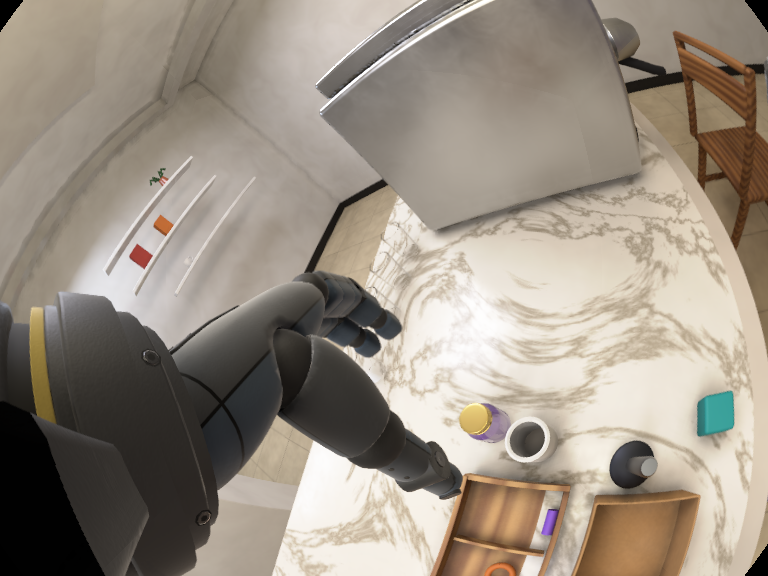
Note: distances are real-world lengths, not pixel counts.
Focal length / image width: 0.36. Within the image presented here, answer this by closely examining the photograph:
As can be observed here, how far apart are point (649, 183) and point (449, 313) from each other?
0.521 meters

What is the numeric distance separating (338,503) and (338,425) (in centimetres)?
56.7

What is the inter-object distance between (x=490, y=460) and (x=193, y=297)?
3073 mm

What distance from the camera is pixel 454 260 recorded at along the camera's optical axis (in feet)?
2.062

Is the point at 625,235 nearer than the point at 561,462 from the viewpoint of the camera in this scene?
No

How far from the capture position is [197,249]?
8.452ft

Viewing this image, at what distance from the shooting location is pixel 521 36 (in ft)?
0.854

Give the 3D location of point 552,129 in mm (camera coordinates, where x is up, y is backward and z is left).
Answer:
(285, -379, -303)

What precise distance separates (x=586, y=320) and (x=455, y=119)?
412mm

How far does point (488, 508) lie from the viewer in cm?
28.6

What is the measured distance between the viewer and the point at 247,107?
2.899 metres

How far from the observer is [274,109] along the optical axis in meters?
2.896

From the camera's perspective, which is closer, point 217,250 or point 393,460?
point 393,460

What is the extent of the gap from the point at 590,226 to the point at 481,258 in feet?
0.806

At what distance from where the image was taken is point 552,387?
1.117 ft

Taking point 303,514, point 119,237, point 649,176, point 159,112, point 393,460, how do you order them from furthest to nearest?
point 159,112, point 119,237, point 303,514, point 649,176, point 393,460

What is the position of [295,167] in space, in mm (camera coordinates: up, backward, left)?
(1773, -3691, 1303)

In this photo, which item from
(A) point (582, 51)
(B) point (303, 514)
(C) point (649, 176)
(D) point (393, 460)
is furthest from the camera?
(B) point (303, 514)

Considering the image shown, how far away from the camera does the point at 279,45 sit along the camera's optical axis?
209.1 centimetres

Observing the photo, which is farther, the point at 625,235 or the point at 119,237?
the point at 119,237

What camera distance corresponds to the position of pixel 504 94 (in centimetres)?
36.0

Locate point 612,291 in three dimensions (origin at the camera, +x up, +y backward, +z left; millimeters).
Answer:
(-6, -339, -365)

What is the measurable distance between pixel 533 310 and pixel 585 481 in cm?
29.1
